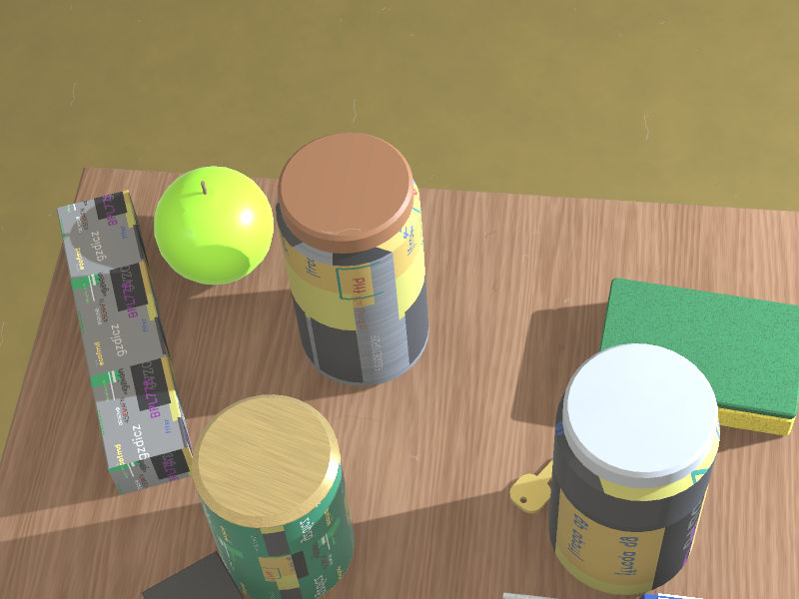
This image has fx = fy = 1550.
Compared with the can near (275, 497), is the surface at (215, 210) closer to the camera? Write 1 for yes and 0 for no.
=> 0
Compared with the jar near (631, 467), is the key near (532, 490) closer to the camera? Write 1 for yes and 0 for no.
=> 0
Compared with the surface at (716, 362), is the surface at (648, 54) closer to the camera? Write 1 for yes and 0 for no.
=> 0
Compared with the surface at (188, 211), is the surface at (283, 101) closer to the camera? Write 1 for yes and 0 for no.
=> 0
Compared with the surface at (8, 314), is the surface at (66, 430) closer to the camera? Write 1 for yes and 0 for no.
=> 1
